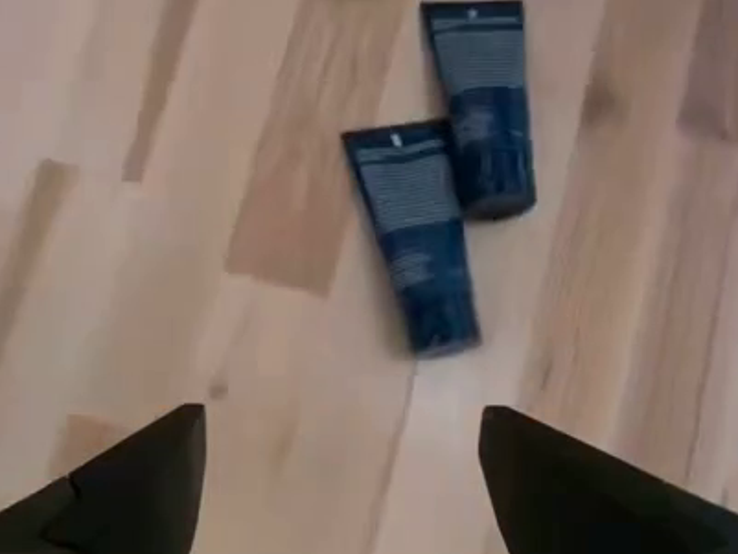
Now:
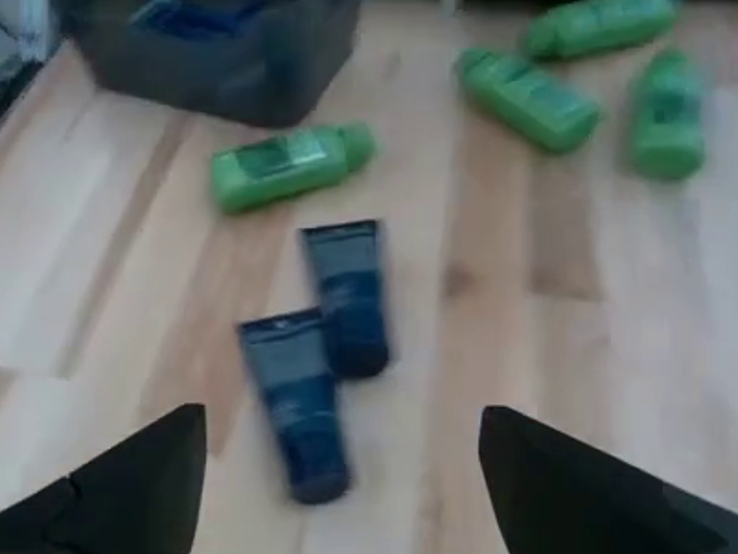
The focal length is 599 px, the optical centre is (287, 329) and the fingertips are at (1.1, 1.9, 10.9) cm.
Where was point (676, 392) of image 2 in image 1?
out of view
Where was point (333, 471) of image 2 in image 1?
[457, 340]
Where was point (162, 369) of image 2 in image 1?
[255, 183]
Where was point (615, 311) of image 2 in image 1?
out of view
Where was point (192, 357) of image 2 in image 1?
[289, 172]
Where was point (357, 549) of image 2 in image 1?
[466, 404]
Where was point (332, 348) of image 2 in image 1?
[463, 187]
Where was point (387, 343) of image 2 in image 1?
[528, 188]
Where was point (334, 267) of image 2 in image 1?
[468, 73]
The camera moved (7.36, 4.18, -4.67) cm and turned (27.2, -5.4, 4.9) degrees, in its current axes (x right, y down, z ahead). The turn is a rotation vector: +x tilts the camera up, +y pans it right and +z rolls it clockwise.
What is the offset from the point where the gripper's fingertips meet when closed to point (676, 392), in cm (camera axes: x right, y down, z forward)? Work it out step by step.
Same point in image 1: out of view, so can't triangulate
Depth ≈ 27.1 cm
Right of the camera ≈ 17.8 cm
Down from the camera ≈ 2.9 cm
From the fingertips = (right, down, depth) - fingertips = (17.8, 2.9, 27.1) - (1.1, 1.9, 10.9) = (16.7, 1.0, 16.2) cm
If I closed now, would that point be between the fingertips? no
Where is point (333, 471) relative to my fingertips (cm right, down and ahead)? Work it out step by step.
Same point in image 1: (457, 340)
Lens distortion: small
With the camera's turn undone = (457, 340) rotated by (-27.2, 5.4, -4.9) degrees = (562, 636)
Disparity in x = 562 - 333 = 229 px
Pixels from centre = 562 - 287 = 275 px
Depth = (focal length × move right - pixels from centre × move ahead) / disparity = (599 × 7.36 - 275 × (-4.67)) / 229 = (4408.64 - (-1284.25)) / 229 = 5692.89 / 229 = 24.9 cm
Right of the camera = (x - centre x) × depth / focal length = (333 - 287) × 24.9 / 599 = 1.9 cm
Down from the camera = (y - centre y) × depth / focal length = (471 - 329) × 24.9 / 599 = 5.9 cm
From the fingertips = (right, down, depth) - fingertips = (1.9, 5.9, 24.9) - (1.1, 1.9, 10.9) = (0.8, 4.0, 14.0) cm
If I closed now, would that point be between the fingertips? no
